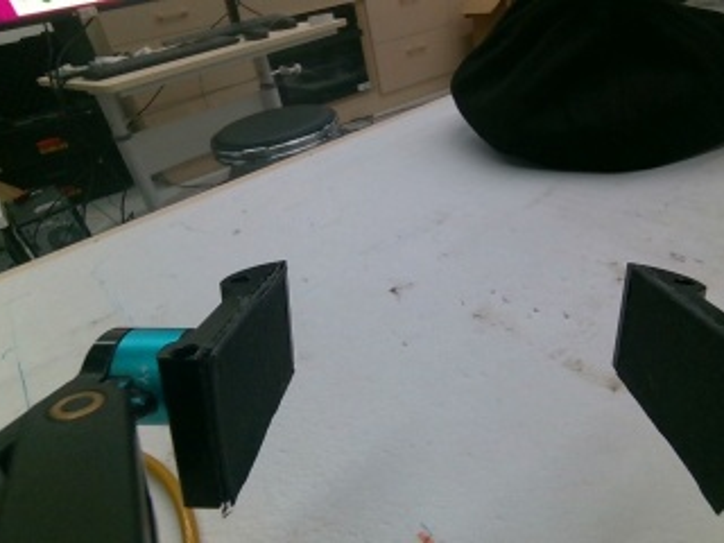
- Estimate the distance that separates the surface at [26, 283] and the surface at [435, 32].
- 290.8 cm
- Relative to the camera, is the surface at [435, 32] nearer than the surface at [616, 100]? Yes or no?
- no
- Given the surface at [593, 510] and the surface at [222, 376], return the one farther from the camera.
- the surface at [593, 510]
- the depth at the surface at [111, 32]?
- 220.6 cm
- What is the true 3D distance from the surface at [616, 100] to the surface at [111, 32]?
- 243.4 cm
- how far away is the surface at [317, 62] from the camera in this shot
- 267.0 cm
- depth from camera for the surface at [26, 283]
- 36.8 cm
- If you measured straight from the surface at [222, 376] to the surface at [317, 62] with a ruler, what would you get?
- 284.4 cm
